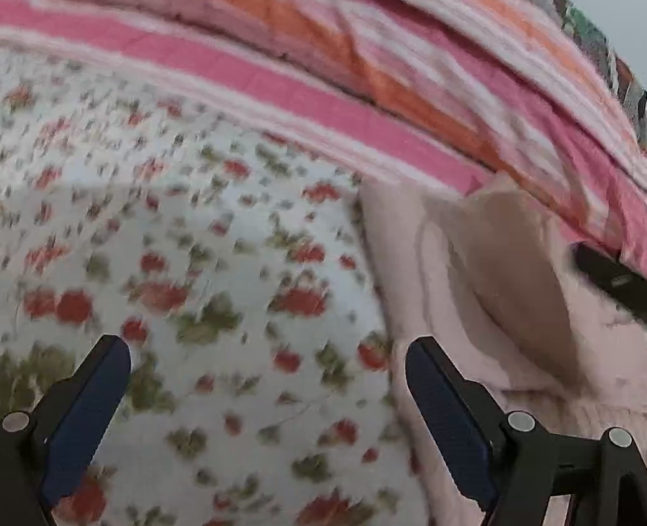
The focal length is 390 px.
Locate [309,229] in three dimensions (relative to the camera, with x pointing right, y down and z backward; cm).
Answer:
(-0.9, -2.1, -24.7)

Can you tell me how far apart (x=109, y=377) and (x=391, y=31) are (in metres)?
0.364

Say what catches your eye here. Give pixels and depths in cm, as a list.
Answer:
- pale pink knit sweater (465, 276): 25.8 cm
- floral sheet (19, 238): 14.5 cm

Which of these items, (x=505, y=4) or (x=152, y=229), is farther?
(x=505, y=4)

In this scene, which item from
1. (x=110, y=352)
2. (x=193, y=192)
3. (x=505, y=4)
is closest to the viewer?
(x=110, y=352)

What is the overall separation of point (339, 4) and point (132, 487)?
0.387 m

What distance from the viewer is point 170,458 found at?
0.408 ft

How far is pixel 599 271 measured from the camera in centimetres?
18.3

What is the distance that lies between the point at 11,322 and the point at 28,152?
0.116 m

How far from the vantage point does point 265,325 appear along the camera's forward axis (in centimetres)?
18.4

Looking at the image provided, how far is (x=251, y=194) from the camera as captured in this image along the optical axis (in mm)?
243

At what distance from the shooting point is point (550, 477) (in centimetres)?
5.7

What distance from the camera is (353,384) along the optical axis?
0.604 ft

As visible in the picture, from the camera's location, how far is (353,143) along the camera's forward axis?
1.110ft

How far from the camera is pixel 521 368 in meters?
0.228

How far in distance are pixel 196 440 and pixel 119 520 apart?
45 millimetres

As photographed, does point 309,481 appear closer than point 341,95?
Yes

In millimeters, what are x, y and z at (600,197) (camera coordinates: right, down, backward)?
(359, -74, -405)
